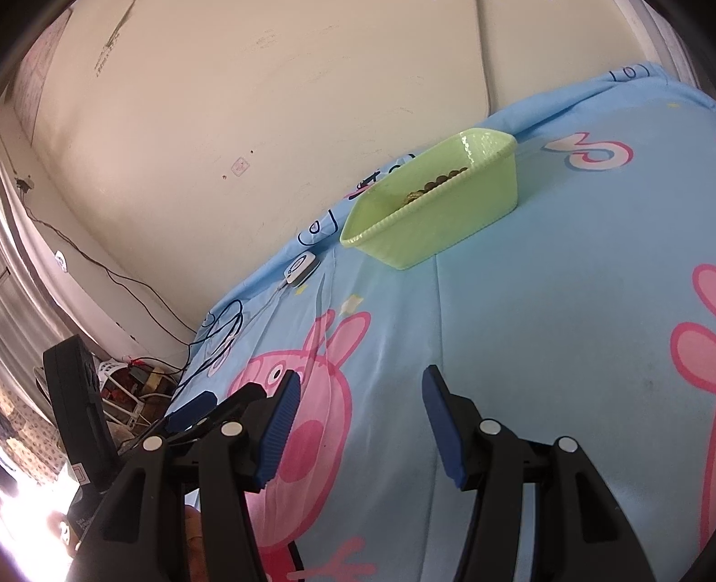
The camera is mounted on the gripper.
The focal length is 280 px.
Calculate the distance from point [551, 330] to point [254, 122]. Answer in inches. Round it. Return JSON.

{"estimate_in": 18}

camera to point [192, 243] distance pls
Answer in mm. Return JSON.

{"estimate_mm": 546}

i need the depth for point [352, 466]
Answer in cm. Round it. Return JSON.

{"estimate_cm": 13}

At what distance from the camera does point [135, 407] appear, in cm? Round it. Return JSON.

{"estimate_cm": 61}

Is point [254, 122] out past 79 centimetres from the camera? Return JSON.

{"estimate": false}

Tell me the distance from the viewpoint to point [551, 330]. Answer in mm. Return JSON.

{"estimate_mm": 112}

